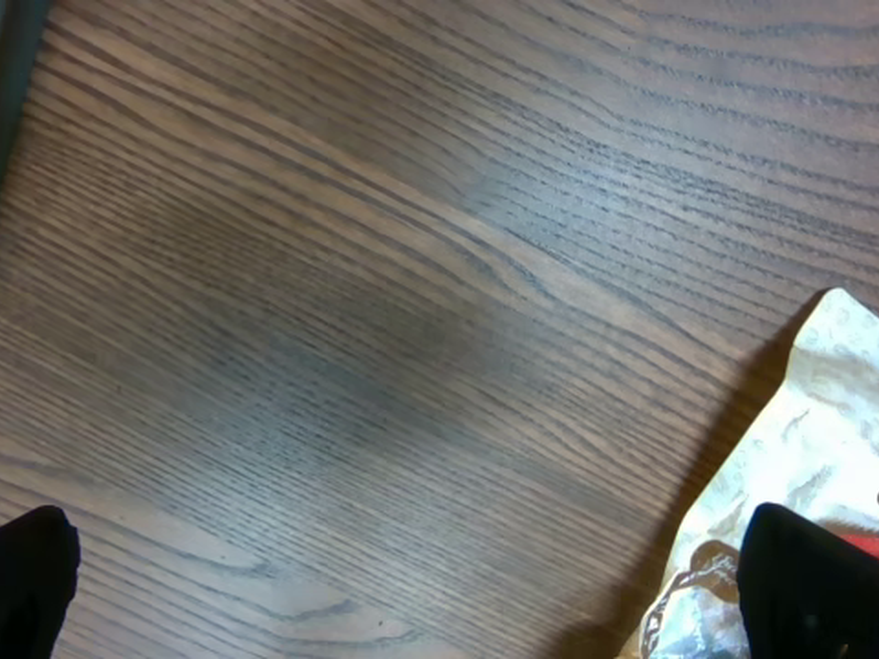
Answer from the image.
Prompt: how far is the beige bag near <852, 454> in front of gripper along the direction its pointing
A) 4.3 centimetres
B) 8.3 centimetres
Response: B)

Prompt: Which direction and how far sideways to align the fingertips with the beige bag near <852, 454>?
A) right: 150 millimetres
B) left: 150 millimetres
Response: A)

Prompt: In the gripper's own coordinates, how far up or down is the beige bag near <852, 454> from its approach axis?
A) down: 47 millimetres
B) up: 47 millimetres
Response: A)

